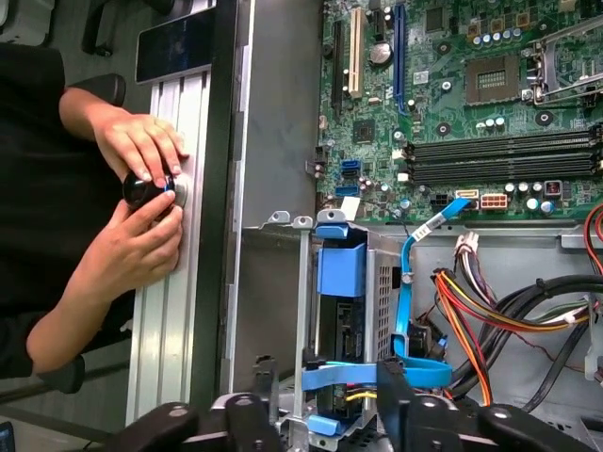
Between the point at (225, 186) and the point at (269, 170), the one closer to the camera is the point at (225, 186).
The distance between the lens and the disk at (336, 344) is twenty-one centimetres.
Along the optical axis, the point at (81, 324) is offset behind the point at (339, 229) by thirty-one centimetres.
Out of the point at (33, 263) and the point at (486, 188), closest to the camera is the point at (486, 188).
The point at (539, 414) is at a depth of twenty-eight centimetres.
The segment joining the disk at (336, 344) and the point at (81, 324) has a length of forty-five centimetres.
